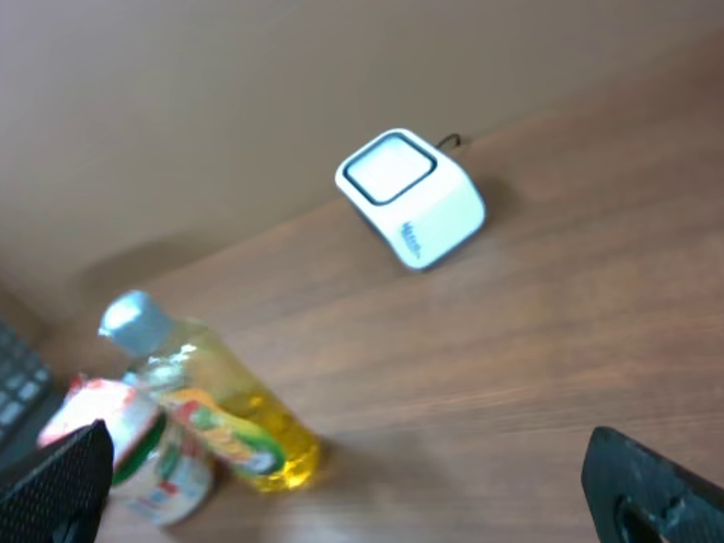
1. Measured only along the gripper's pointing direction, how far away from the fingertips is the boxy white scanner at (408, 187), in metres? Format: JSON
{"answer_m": 0.353}
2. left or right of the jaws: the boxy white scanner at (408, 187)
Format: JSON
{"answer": "right"}
